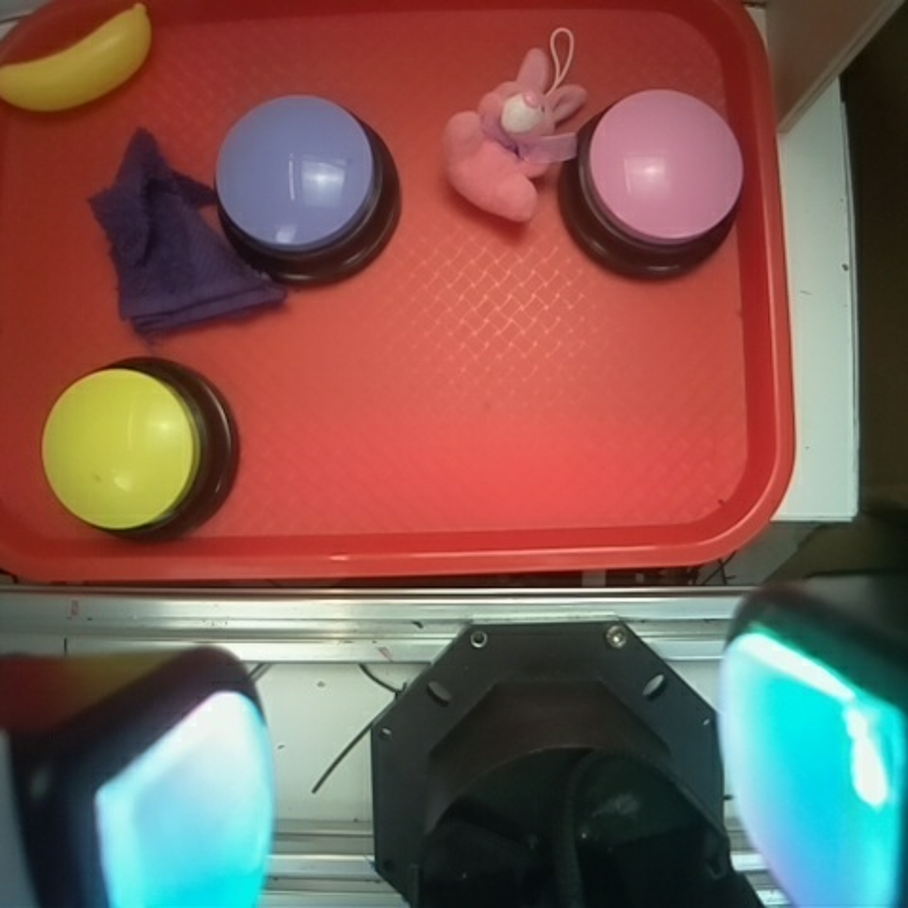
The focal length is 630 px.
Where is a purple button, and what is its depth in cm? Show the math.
Position in the image: (296, 159)
Edges: (216, 174), (373, 174)
Span in pixels = 373 - 216 = 157 px
Real span ~ 7.0 cm
Distance = focal length * real span / span in pixels = 630 * 7.0 / 157 = 28.1 cm
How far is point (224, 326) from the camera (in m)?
0.297
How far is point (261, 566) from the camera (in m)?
0.285
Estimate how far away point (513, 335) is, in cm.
30.1
